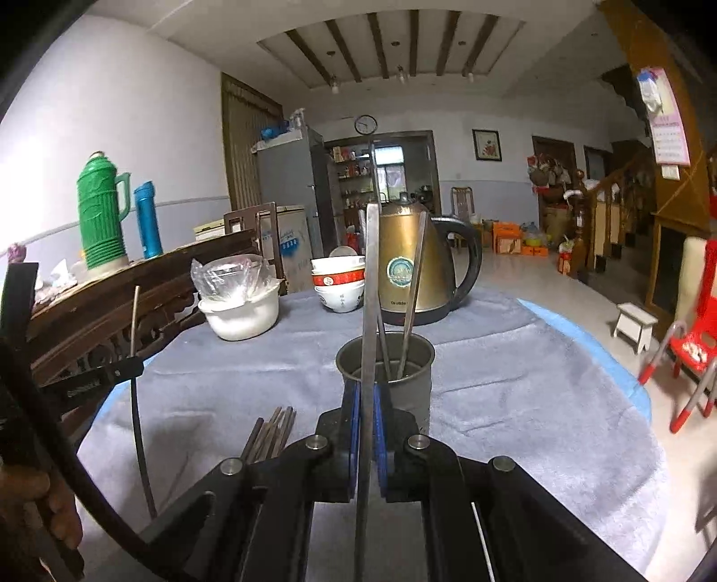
point (490,116) compared to point (513,276), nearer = Point (513,276).
estimated depth of point (508,223) = 11.8 feet.
lens-to-point (333,223) distance = 11.1 feet.
depth order point (486,303) vs point (355,170) - farther = Point (355,170).
